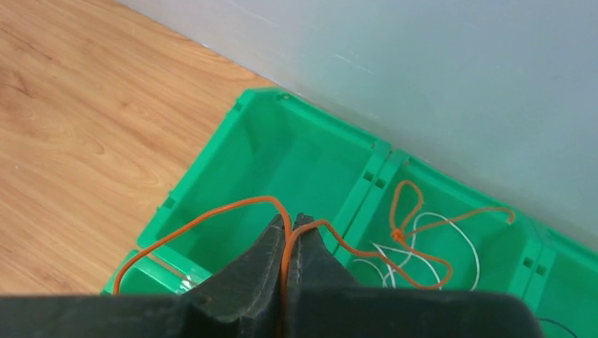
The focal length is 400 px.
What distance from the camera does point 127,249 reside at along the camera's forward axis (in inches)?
13.66

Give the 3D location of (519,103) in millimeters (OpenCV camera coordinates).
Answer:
(141, -42, 254)

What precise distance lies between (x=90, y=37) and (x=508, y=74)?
404 mm

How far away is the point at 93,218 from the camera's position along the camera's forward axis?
14.07 inches

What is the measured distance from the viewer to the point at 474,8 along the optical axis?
0.216m

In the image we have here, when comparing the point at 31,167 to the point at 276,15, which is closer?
the point at 276,15

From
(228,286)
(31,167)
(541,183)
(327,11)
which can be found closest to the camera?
(228,286)

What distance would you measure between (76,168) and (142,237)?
15.3cm

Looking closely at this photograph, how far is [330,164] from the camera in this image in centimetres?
37.2

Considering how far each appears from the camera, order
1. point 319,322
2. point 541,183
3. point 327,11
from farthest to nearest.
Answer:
point 541,183
point 327,11
point 319,322

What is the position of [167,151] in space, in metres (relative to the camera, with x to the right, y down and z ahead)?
(-0.125, -0.017, 0.381)

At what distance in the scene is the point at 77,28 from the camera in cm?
43.3

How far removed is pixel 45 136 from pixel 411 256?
14.19 inches

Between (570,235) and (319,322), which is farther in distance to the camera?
(570,235)

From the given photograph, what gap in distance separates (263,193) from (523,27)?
0.235 meters

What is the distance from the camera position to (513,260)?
27.2 centimetres

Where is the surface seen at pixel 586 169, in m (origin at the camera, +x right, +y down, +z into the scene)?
(0.196, 0.000, 0.268)

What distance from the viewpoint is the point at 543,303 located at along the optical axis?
0.326 m

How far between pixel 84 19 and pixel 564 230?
0.521 m

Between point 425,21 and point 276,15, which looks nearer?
point 425,21

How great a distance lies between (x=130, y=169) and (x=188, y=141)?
59 millimetres

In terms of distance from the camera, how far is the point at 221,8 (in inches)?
13.82

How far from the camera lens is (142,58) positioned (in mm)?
419
